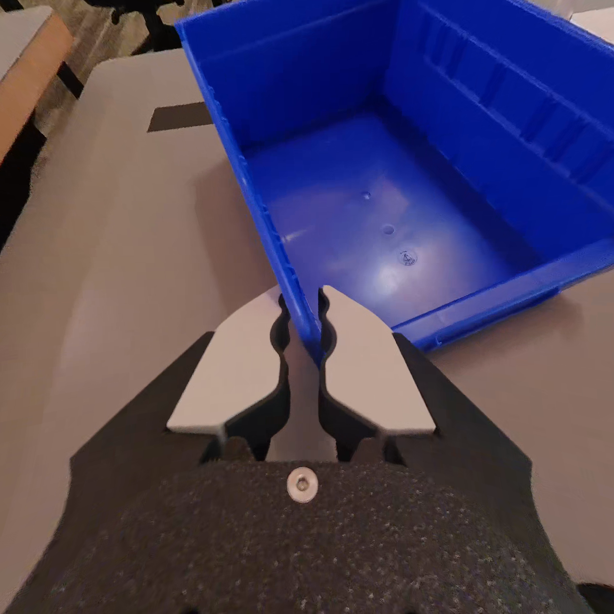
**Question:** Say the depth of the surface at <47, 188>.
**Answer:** 11.9 in.

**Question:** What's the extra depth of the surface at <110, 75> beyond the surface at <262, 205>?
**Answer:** 9.0 in.

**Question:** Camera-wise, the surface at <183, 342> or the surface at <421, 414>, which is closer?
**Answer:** The surface at <421, 414>.

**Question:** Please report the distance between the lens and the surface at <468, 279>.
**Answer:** 8.0 in.

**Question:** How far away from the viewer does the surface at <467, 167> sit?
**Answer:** 9.2 in.

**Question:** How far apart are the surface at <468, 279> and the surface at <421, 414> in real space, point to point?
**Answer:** 6.9 in.

